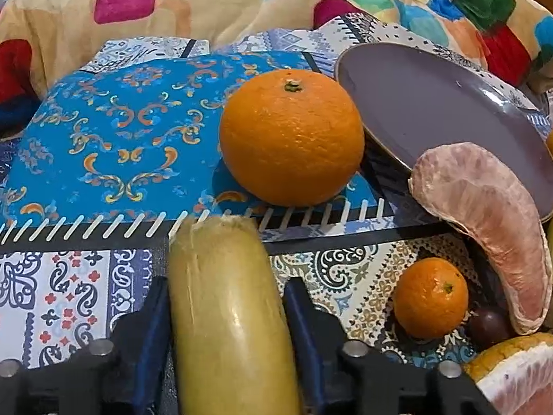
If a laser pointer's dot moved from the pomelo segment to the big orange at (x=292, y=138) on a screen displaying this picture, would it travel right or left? left
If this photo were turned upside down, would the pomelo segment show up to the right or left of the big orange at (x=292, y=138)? left
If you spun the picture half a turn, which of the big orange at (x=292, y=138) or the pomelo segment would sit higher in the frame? the pomelo segment
